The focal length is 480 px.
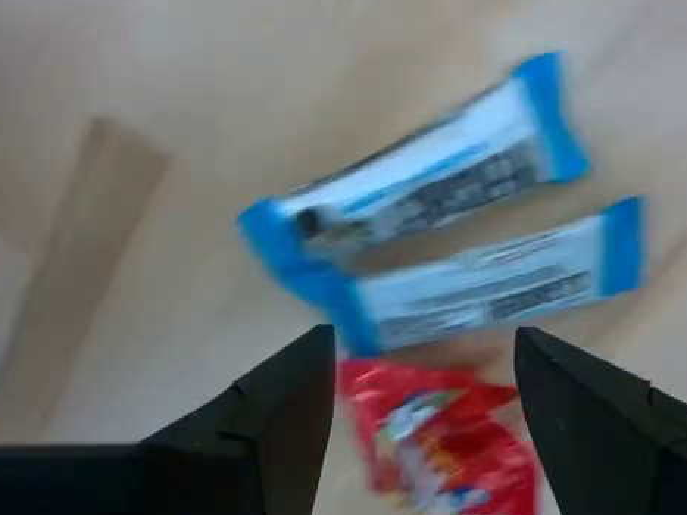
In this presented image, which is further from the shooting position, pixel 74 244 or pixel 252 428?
pixel 74 244

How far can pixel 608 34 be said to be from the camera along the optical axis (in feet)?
0.379

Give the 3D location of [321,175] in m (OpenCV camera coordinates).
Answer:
(-0.006, -0.023, 0.136)

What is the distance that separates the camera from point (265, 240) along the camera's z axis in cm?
12.8

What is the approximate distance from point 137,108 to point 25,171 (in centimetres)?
4.0

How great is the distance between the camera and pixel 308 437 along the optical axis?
0.079 metres

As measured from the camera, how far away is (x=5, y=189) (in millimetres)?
146

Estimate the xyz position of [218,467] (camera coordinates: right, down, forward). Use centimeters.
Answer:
(-1.2, 2.1, 4.7)

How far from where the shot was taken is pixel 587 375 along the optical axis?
0.250 feet

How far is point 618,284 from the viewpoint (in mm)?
135

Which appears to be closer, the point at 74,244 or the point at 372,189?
the point at 372,189

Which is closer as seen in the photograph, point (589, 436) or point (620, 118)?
point (589, 436)

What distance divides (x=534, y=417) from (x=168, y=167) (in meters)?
0.115

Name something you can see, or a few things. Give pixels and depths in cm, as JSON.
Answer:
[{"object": "red packet", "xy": [442, 445], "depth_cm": 14.7}]

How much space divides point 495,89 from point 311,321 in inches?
3.48

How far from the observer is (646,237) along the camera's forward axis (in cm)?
13.5

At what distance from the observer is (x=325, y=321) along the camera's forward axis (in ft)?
0.508

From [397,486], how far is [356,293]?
0.066 m
